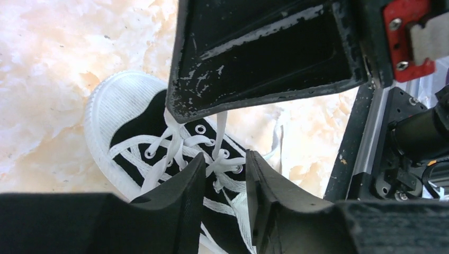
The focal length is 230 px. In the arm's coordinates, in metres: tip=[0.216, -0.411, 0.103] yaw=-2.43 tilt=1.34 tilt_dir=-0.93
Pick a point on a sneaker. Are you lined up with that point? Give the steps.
Sneaker: pixel (144, 146)
Going straight down, the gripper lands at: (228, 156)
Error right in the image ≈ -0.055 m
Error up in the image ≈ 0.014 m
Image right, in the arm's axes = (cos(yaw), sin(yaw)) = (cos(-2.43), sin(-2.43)) = (-0.757, -0.653)
Image up, in the arm's axes = (-sin(yaw), cos(yaw)) = (0.653, -0.757)
Move = error right × image right + error up × image up = -0.055 × (-0.757, -0.653) + 0.014 × (0.653, -0.757) = (0.051, 0.025) m
Target = tip + move = (0.216, -0.411) + (0.051, 0.025) = (0.267, -0.386) m
Length of the move = √(0.051² + 0.025²) = 0.057 m
Lined up (within 0.02 m)? 0.057 ≥ 0.02, so no
